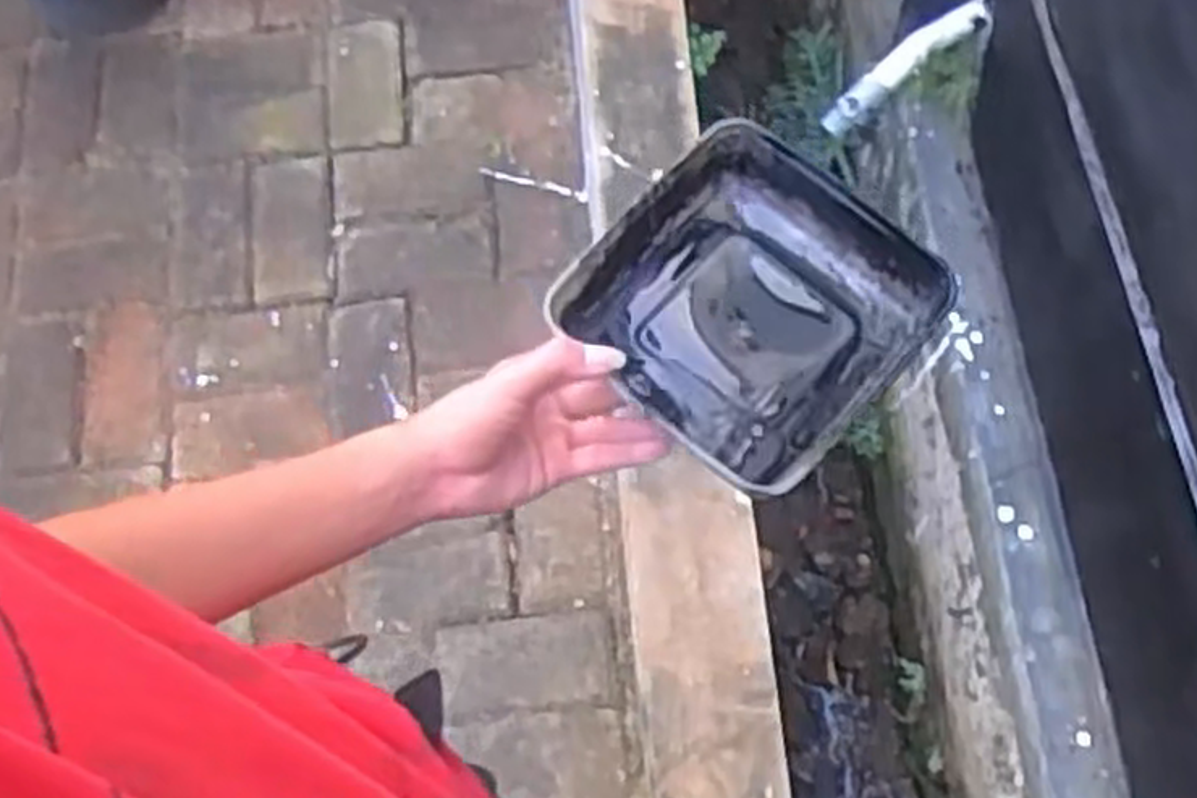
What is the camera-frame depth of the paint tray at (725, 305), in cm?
64.7
